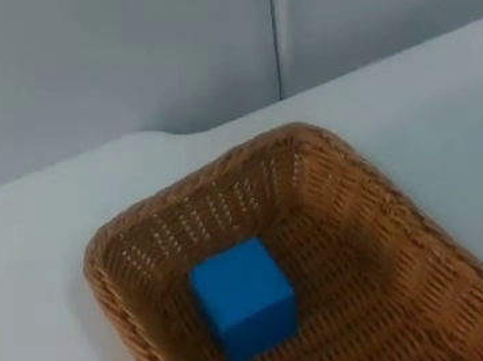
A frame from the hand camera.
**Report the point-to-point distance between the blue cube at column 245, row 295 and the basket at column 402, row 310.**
110 mm

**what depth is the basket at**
538 mm

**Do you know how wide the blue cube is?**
54 mm

